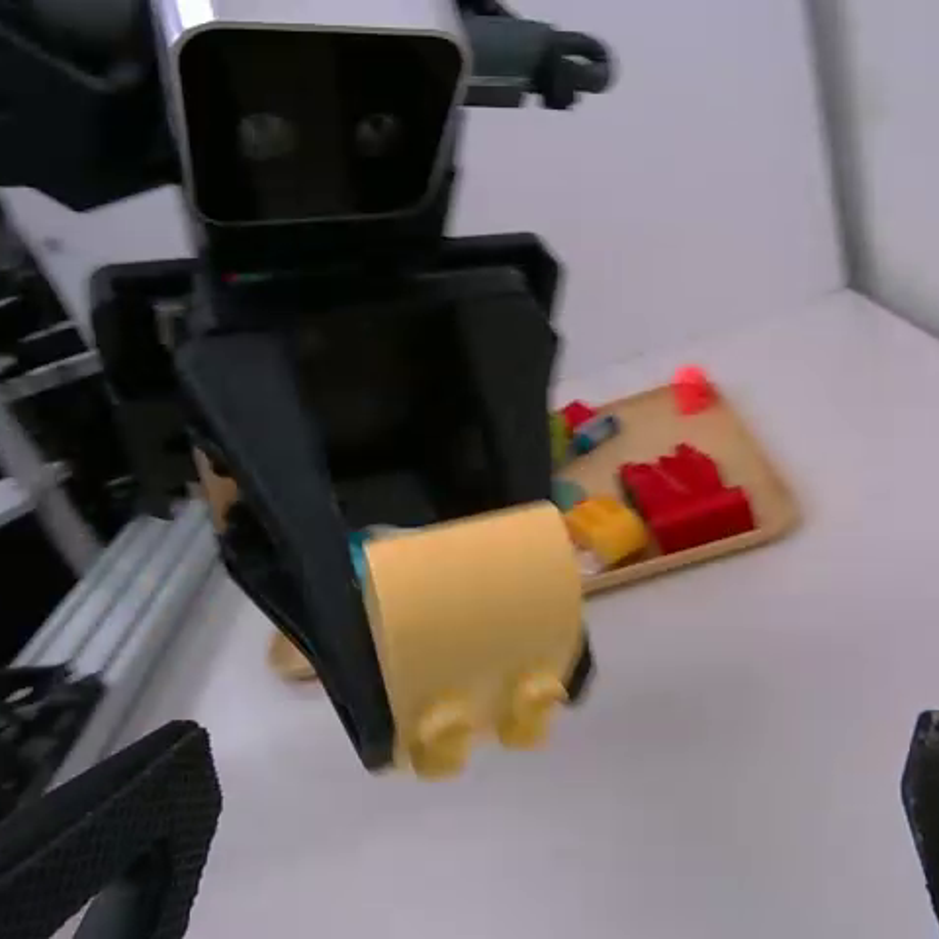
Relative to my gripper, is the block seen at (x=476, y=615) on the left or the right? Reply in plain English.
Going by the photo, left.

